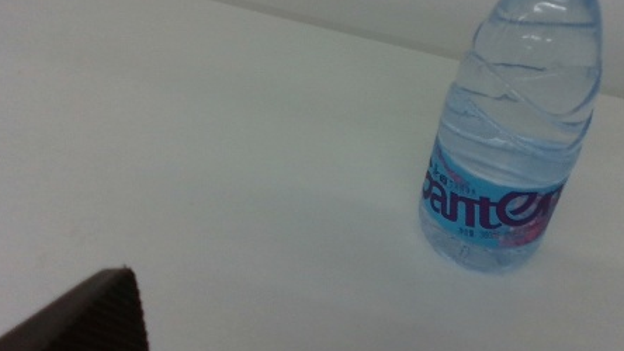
- farther object (pixel (444, 249) | pixel (347, 114)): Pixel (347, 114).
- closest to lens, pixel (579, 66) or pixel (454, 47): Pixel (579, 66).
- pixel (477, 222) camera depth: 11.0in.
